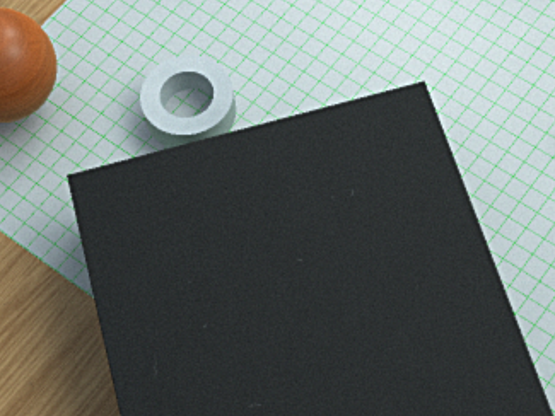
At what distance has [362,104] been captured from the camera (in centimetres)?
65.9

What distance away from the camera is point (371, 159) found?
2.111 ft

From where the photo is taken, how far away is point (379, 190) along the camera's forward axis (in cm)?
63.5

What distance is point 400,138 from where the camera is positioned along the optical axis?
0.65 m

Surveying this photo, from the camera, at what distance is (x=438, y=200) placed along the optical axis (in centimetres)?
63.0

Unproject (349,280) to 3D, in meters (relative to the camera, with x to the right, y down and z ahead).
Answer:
(0.036, 0.037, 0.612)

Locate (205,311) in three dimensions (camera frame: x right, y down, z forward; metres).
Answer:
(-0.036, 0.052, 0.609)

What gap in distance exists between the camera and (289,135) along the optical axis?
653mm

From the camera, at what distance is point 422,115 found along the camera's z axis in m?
0.65

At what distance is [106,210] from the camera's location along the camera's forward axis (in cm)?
63.9

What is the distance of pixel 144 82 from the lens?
2.344ft
